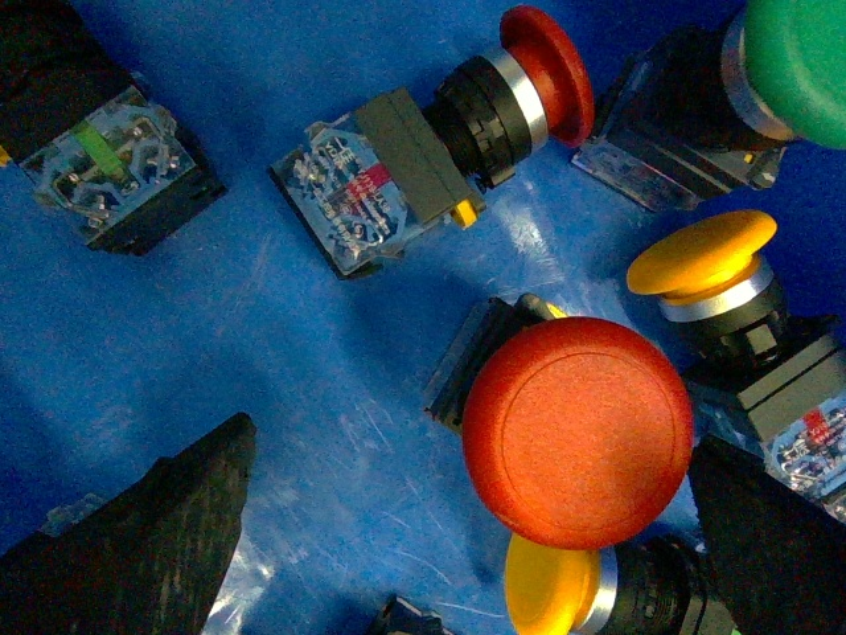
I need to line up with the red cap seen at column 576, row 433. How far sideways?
1.5 centimeters right

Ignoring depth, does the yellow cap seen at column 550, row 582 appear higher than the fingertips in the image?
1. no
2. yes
1

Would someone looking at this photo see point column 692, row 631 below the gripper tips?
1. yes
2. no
1

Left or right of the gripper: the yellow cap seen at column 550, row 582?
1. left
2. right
2

